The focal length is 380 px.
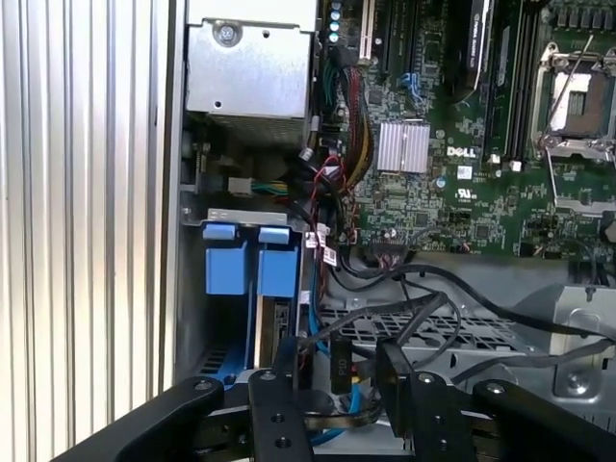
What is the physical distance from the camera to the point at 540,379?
0.283 m

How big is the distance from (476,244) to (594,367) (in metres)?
0.128

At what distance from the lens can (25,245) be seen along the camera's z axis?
363 millimetres

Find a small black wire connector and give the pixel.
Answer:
(342,366)

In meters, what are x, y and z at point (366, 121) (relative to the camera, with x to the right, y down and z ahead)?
(0.042, -0.081, 0.270)

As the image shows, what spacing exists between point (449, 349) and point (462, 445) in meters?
0.217

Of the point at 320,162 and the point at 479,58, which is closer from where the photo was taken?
the point at 479,58

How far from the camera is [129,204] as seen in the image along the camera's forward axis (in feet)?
1.200

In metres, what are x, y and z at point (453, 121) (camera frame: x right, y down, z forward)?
(0.131, -0.102, 0.338)

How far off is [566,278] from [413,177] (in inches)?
7.23

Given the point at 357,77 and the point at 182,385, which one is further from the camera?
the point at 357,77

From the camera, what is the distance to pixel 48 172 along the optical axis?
0.357 m

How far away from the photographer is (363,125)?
0.270 m

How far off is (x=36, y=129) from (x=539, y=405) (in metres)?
0.431

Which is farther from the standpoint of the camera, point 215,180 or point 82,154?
point 82,154

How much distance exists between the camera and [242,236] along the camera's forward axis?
220 millimetres

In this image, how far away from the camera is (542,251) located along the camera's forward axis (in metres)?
0.351

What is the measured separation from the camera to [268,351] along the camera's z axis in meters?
0.225
